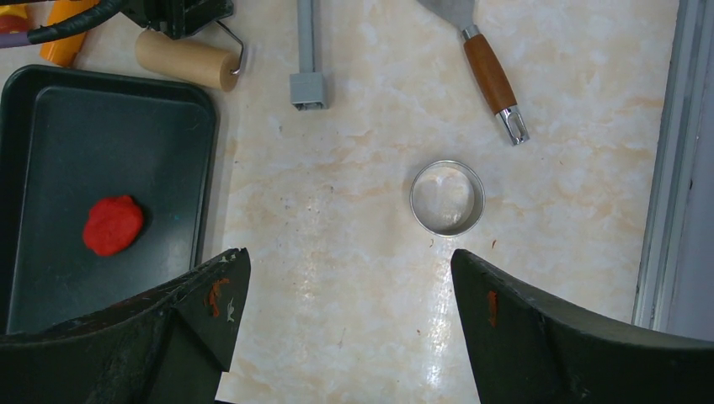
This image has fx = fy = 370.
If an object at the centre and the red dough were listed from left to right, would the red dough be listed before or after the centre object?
Before.
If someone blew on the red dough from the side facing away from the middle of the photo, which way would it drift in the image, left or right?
Right.
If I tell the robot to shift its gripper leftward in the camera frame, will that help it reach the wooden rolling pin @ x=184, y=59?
Yes.
